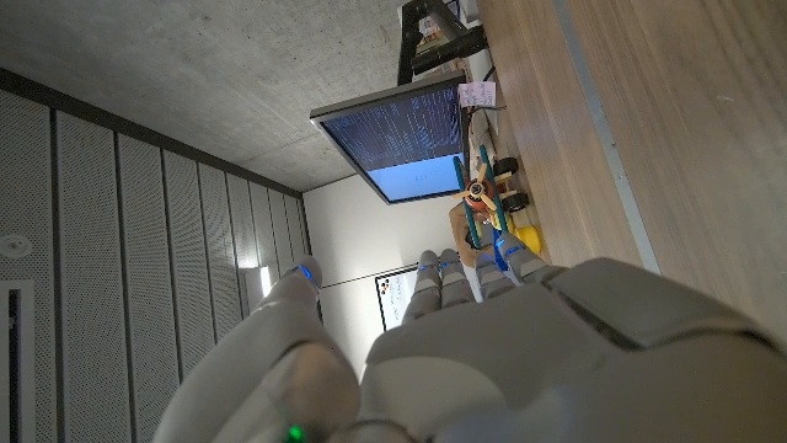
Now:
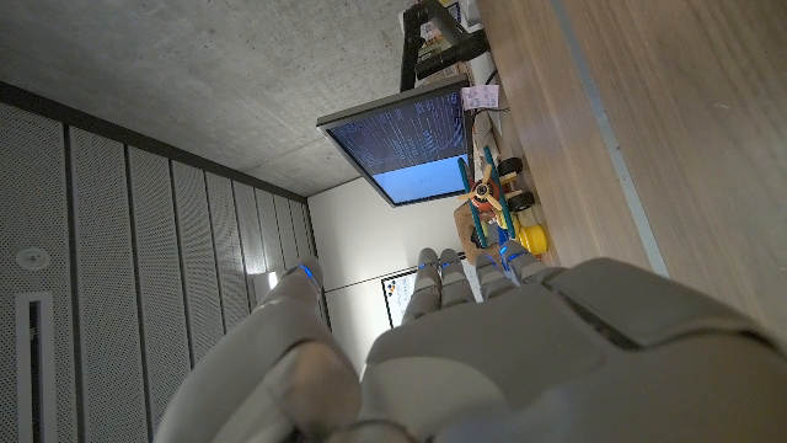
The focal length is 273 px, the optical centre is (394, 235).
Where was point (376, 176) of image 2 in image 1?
[372, 172]
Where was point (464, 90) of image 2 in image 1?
[460, 86]
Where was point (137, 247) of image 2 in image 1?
[124, 238]
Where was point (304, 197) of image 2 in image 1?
[299, 192]
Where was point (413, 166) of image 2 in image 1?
[408, 163]
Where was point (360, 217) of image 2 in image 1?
[356, 214]
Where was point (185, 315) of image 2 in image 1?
[173, 308]
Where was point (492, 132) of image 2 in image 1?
[489, 131]
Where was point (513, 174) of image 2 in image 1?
[508, 174]
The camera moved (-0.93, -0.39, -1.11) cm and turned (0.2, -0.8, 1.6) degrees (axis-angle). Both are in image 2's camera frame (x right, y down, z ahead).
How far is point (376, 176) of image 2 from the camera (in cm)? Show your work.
In image 1: (372, 172)
Lens distortion: small
Corrected for the turn = (372, 172) rotated by (-0.2, 0.8, -1.6) degrees = (374, 174)
Disparity in x = 374 - 376 = -2 px, too small to triangulate
Estimated depth ≈ 92.1 cm
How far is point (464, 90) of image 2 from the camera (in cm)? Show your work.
In image 1: (460, 86)
Lens distortion: small, but non-square pixels can throw off triangulation
Estimated depth ≈ 59.8 cm
